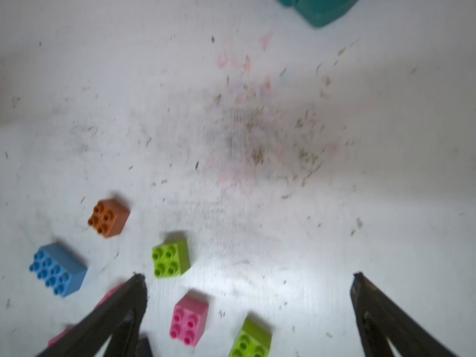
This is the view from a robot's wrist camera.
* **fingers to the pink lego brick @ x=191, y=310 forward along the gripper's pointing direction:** 67 millimetres
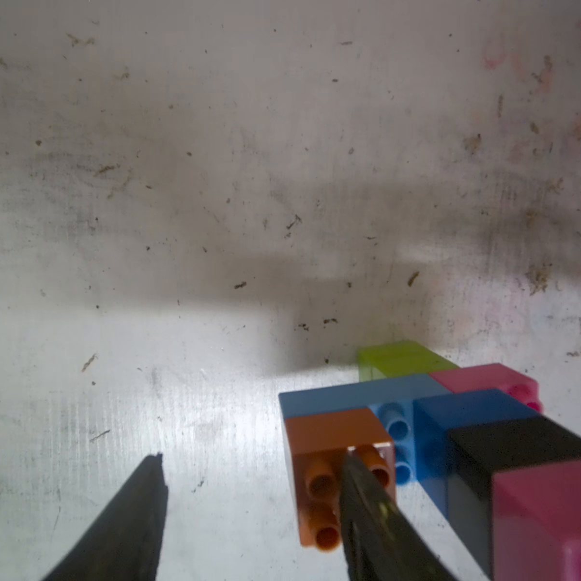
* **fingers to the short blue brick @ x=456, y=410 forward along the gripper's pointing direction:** 17 millimetres
